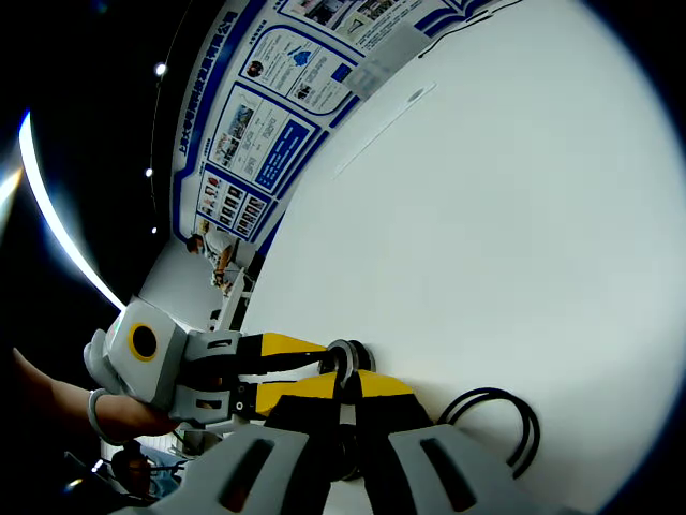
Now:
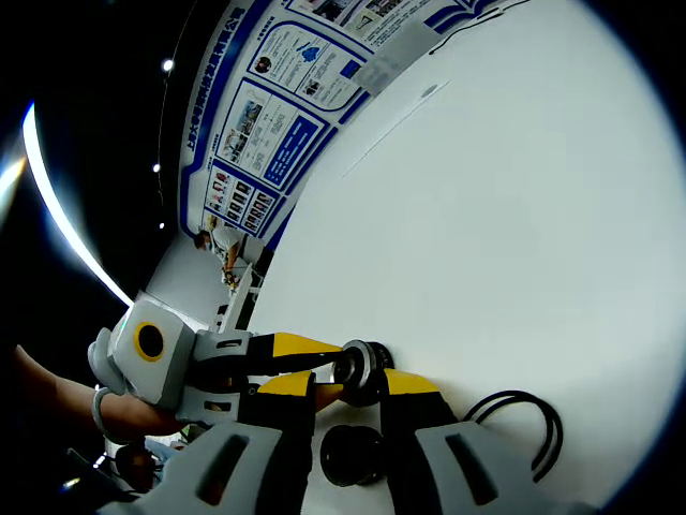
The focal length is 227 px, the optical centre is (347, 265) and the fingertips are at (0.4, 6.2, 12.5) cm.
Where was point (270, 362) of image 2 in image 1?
[259, 361]
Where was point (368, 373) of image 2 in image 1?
[351, 371]
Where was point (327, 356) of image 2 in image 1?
[313, 355]
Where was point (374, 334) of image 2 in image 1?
[362, 333]
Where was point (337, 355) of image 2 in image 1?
[322, 354]
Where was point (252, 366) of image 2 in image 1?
[242, 365]
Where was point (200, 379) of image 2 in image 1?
[192, 378]
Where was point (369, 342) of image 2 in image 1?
[351, 341]
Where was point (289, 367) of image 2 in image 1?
[277, 366]
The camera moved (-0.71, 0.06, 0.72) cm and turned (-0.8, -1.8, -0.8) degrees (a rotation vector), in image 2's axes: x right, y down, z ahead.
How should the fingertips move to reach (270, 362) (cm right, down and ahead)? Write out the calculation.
Match in image 1: (259, 361)
Lens distortion: too large to triangulate
Depth by eye ≈ 13.6 cm
Right of the camera ≈ -5.1 cm
Down from the camera ≈ 6.5 cm
From the fingertips = (right, down, depth) - fingertips = (-5.1, 6.5, 13.6) - (0.4, 6.2, 12.5) = (-5.5, 0.3, 1.1) cm
Between the fingers? no
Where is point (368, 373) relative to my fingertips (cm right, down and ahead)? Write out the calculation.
Match in image 1: (351, 371)
Lens distortion: too large to triangulate
Depth by eye ≈ 11.3 cm
Right of the camera ≈ 1.2 cm
Down from the camera ≈ 5.9 cm
From the fingertips = (right, down, depth) - fingertips = (1.2, 5.9, 11.3) - (0.4, 6.2, 12.5) = (0.8, -0.3, -1.2) cm
Between the fingers? yes
